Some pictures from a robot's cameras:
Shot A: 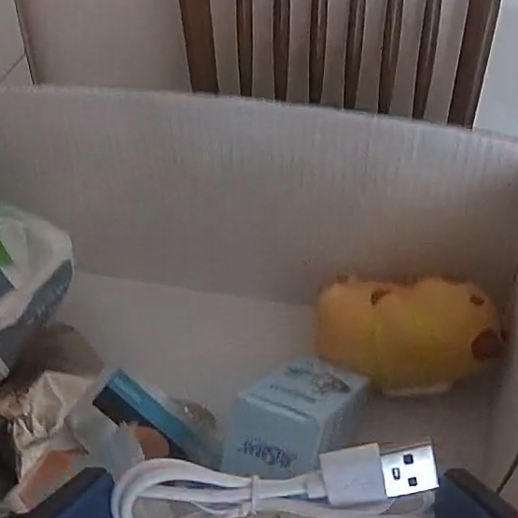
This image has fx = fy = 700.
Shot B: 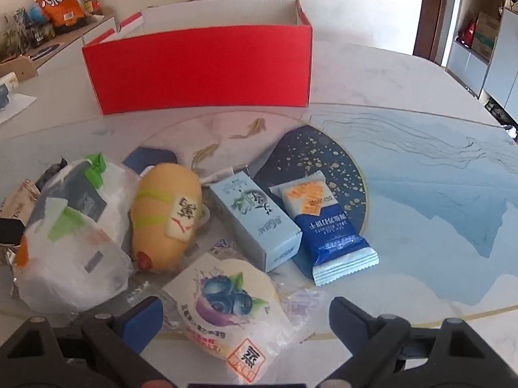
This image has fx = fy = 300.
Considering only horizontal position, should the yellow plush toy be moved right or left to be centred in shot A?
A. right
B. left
B
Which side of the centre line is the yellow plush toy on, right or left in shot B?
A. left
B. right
A
